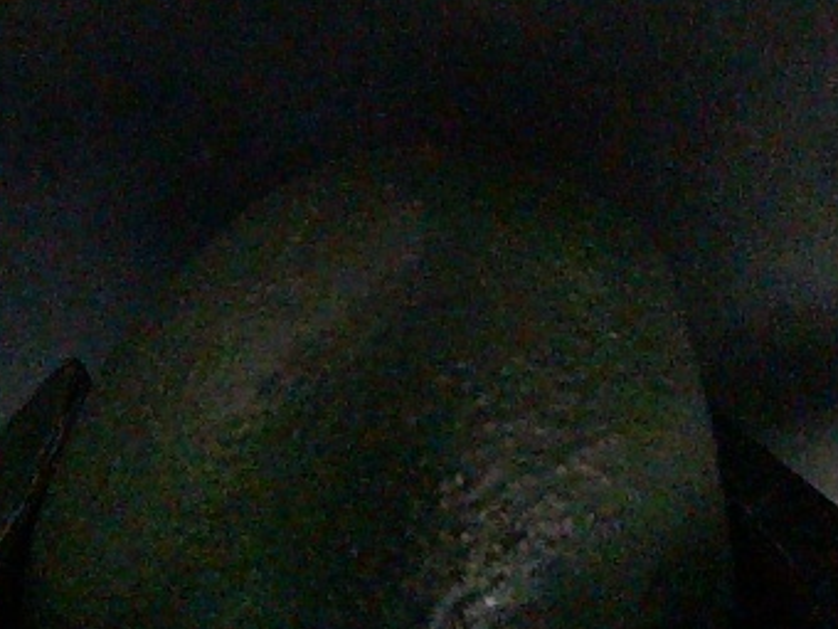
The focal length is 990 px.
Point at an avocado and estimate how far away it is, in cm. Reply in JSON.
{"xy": [402, 492], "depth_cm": 6.1}
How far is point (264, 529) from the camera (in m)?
0.061
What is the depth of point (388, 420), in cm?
6.3
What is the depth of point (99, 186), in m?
0.127
